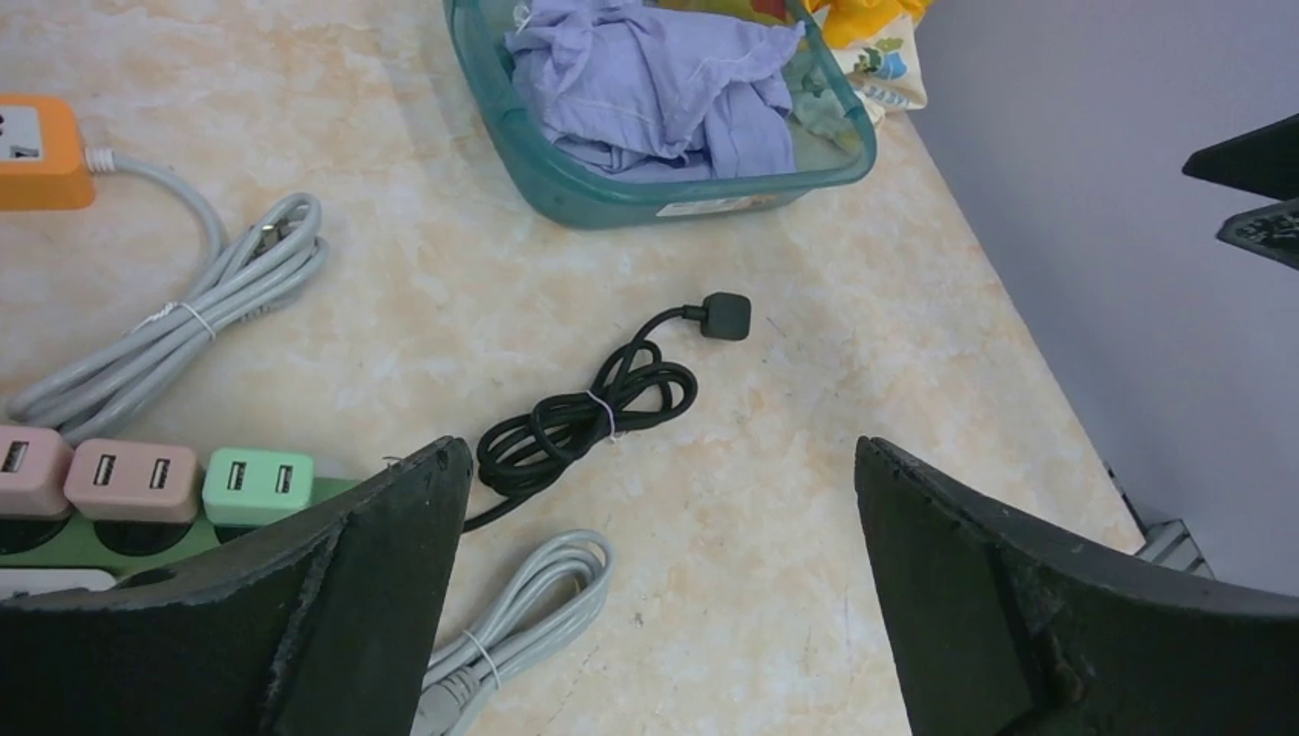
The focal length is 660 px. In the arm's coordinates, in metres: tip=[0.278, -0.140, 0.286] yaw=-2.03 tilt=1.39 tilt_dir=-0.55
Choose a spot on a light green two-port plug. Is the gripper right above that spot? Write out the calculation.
Light green two-port plug: at (259, 479)
Spot straight below the gripper: (447, 617)
Gap right in the image ≈ -0.099 m
Gap up in the image ≈ 0.038 m
Image right, in the arm's axes = (cos(yaw), sin(yaw)) = (cos(-2.03), sin(-2.03)) = (-0.443, -0.896)
Image up, in the arm's axes = (-sin(yaw), cos(yaw)) = (0.896, -0.443)
Move = gap right × image right + gap up × image up = -0.099 × (-0.443, -0.896) + 0.038 × (0.896, -0.443) = (0.078, 0.072) m
Target = tip + move = (0.278, -0.140) + (0.078, 0.072) = (0.356, -0.068) m
Distance to move = √(0.078² + 0.072²) = 0.106 m
Lined up (within 0.02 m)? 0.106 ≥ 0.02, so no
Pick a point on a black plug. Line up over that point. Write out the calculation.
Black plug: at (723, 315)
Spot straight below the gripper: (447, 617)
Gap right in the image ≈ 0.163 m
Gap up in the image ≈ 0.220 m
Image right, in the arm's axes = (cos(yaw), sin(yaw)) = (cos(-2.03), sin(-2.03)) = (-0.443, -0.896)
Image up, in the arm's axes = (-sin(yaw), cos(yaw)) = (0.896, -0.443)
Move = gap right × image right + gap up × image up = 0.163 × (-0.443, -0.896) + 0.220 × (0.896, -0.443) = (0.125, -0.244) m
Target = tip + move = (0.278, -0.140) + (0.125, -0.244) = (0.403, -0.384) m
Distance to move = √(0.125² + (-0.244)²) = 0.274 m
Lined up before the move (within 0.02 m)? 0.274 ≥ 0.02, so no
